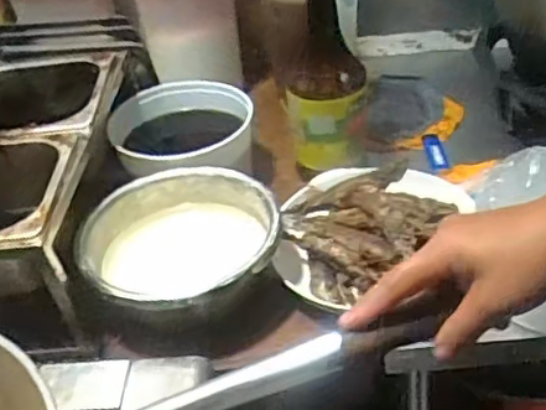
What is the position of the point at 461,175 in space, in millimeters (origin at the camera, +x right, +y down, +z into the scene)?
(234, -37, 870)

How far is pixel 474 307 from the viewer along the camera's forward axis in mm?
396

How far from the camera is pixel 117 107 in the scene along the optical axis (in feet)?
3.069

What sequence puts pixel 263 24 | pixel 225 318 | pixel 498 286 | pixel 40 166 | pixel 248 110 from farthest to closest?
pixel 263 24
pixel 248 110
pixel 40 166
pixel 225 318
pixel 498 286

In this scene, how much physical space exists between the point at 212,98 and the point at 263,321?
0.347 m

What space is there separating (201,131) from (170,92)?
0.065 m

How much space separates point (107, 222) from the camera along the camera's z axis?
78.9cm

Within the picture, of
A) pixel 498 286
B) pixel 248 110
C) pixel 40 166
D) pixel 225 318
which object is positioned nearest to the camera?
pixel 498 286

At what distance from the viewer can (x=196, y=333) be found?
0.694 meters

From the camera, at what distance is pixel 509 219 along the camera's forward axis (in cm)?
40.2

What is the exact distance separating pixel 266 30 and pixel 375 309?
2.277ft

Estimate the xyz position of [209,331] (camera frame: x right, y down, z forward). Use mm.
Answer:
(-60, 121, 693)

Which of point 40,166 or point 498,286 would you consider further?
point 40,166

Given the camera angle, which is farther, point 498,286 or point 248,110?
point 248,110

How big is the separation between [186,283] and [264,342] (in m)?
0.140

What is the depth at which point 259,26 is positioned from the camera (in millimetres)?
1027

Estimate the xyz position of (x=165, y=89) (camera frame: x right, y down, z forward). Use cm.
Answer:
(-13.3, -14.4, 92.8)

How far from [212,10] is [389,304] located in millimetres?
686

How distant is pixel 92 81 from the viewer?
87.0 cm

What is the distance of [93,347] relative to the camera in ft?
2.374

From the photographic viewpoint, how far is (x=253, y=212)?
2.568ft

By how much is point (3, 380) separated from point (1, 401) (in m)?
0.016

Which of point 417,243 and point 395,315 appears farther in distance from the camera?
point 417,243
